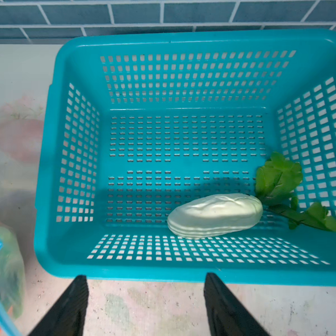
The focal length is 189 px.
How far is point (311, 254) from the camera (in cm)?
20.1
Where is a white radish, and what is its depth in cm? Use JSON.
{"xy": [215, 215], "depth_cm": 24.1}
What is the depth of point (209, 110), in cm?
32.3
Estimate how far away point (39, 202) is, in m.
0.203
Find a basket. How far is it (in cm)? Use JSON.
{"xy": [277, 273], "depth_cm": 17.2}
